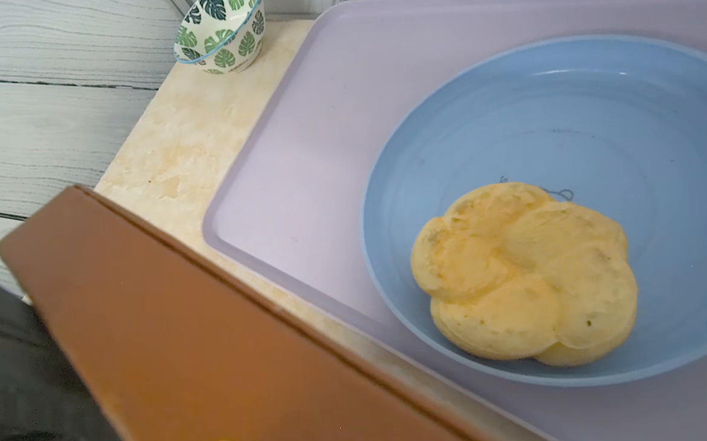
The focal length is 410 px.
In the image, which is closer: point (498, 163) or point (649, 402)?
point (649, 402)

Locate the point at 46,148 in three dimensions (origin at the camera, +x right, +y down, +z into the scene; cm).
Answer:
(-40.6, -9.0, 47.2)

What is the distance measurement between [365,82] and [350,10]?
0.319 ft

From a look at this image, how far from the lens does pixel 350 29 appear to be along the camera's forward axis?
1.339 feet

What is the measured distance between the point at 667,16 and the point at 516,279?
0.193 m

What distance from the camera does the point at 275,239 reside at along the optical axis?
0.332 meters

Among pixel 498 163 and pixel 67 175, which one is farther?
pixel 67 175

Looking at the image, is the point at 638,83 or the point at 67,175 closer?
the point at 638,83

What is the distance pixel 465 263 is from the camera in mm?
223

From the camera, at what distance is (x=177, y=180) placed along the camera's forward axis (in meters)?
0.422

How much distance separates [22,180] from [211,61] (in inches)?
11.84

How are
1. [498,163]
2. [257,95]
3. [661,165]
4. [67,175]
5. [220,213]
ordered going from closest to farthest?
[661,165]
[498,163]
[220,213]
[257,95]
[67,175]

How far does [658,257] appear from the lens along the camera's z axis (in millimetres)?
230

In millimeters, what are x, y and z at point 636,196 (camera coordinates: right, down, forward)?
(144, -11, 246)

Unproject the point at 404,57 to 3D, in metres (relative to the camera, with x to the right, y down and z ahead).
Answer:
(0.039, -0.127, 0.362)

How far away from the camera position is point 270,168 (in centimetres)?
36.9

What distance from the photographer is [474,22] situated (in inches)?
13.75

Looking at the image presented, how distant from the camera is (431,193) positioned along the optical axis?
28.4 cm

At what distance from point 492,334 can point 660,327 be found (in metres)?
0.073

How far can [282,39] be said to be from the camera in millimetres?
449

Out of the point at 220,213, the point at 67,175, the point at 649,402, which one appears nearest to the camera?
the point at 649,402

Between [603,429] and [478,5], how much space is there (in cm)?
28.9

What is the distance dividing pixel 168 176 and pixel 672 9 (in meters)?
0.426
